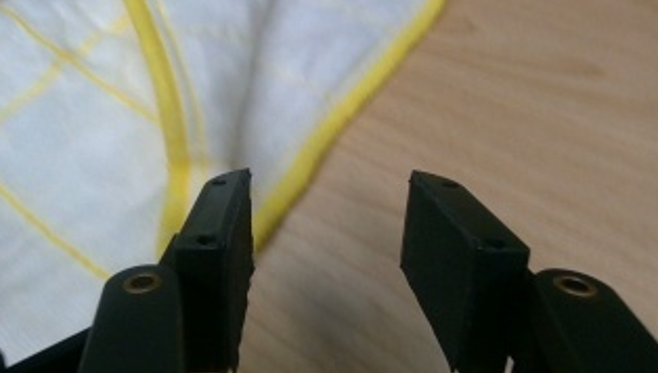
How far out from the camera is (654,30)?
199 mm

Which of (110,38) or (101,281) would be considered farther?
(110,38)

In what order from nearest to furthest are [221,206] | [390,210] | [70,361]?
1. [70,361]
2. [221,206]
3. [390,210]

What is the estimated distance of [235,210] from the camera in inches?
3.43

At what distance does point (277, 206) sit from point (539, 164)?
89mm

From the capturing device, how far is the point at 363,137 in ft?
0.528

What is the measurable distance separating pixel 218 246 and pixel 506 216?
0.104 m

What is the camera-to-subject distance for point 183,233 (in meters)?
0.077

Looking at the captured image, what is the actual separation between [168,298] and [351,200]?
8.7 cm

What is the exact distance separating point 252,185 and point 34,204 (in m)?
0.069

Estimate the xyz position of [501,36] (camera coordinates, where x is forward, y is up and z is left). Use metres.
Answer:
(0.193, 0.061, -0.070)

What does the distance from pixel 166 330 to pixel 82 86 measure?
12.8 cm

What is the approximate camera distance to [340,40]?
0.186 meters

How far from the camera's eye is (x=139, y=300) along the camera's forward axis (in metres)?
0.066

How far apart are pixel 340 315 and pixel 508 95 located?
0.105m

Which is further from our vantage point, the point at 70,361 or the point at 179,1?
the point at 179,1

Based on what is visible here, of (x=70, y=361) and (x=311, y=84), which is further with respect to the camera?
(x=311, y=84)

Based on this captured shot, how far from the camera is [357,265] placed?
0.136 meters

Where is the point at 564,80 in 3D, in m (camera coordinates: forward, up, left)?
(0.181, 0.040, -0.088)

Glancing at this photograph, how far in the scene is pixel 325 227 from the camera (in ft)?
0.465

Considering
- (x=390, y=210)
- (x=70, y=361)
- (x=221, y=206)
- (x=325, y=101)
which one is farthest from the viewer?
(x=325, y=101)

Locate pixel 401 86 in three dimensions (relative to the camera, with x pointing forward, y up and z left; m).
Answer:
(0.175, 0.037, -0.027)

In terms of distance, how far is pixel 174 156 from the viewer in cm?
13.4
